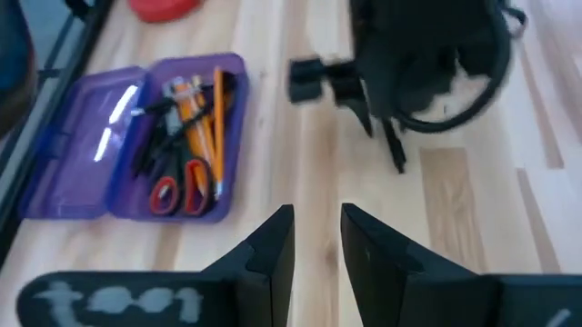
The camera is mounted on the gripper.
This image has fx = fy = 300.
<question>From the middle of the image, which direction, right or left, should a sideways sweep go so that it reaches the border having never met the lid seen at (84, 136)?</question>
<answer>Right.</answer>
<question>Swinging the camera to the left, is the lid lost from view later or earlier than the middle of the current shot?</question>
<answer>Later.</answer>
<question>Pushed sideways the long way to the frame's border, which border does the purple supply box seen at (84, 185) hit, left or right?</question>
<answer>Right.</answer>
